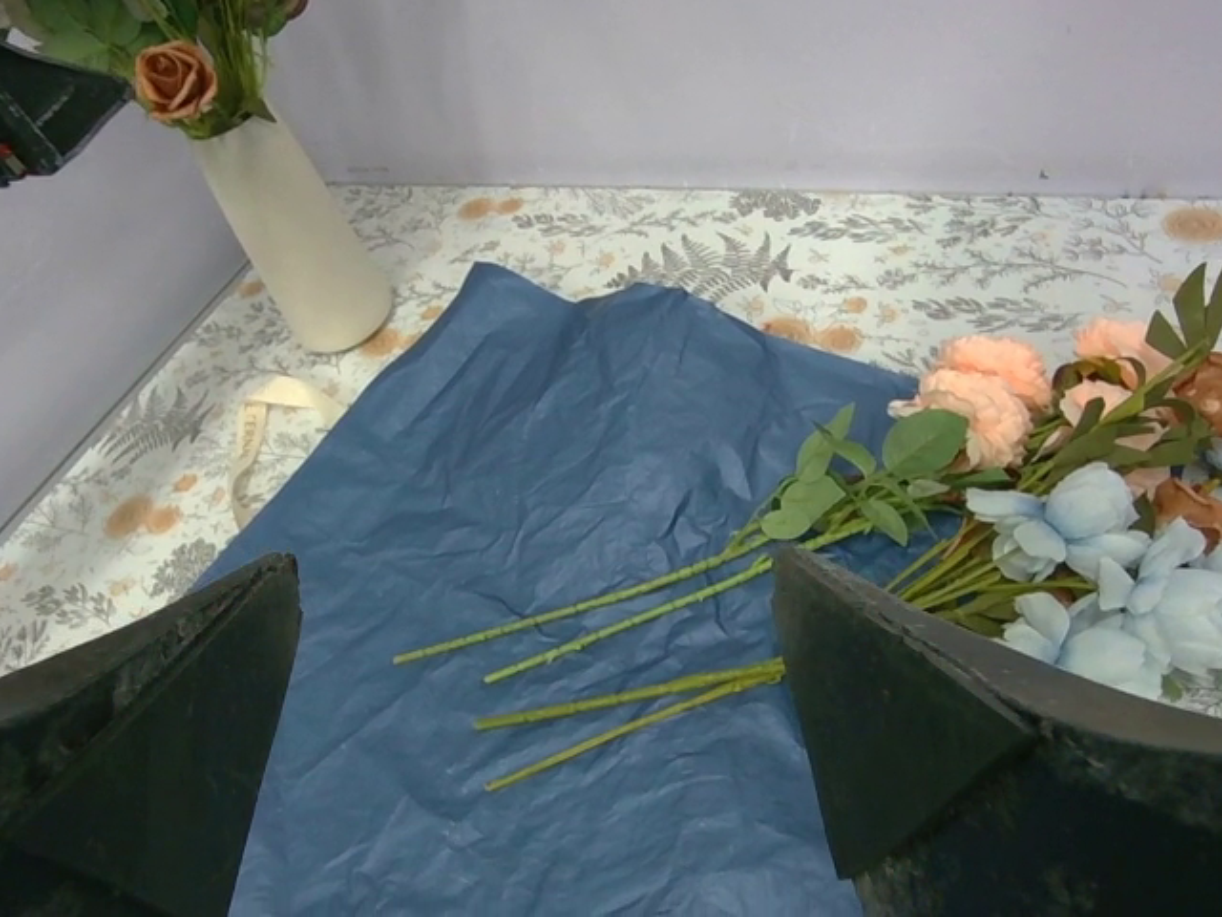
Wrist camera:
Prompt: Would turning the camera left reduce the error in centring the vase at x=325, y=281?
Response: yes

Prompt: If some code reports x(the cream ribbon at x=285, y=392) < x(the pale blue bloom at x=1056, y=631) for this photo, which way across the image, left or right, does its x-axis run?
Response: right

Prompt: If an editor dragged the two together until they overlapped, respecting occlusion by depth, which of the pale blue bloom at x=1056, y=631 or the vase at x=325, y=281 would stay fully visible?
Response: the pale blue bloom

Prompt: If the gripper always grabs whichever remaining object is closest to the camera, would it grab the vase at x=325, y=281 later than the pale blue bloom at x=1056, y=631?
Response: yes

Prompt: Should a centred tool travel away from or towards the left side of the frame to grab the pale blue bloom at x=1056, y=631?
Response: away from

Prompt: Compared with panning left, does panning the camera right carry more or less chance of the cream ribbon at x=285, y=392 blocking the middle of the view?
Response: less

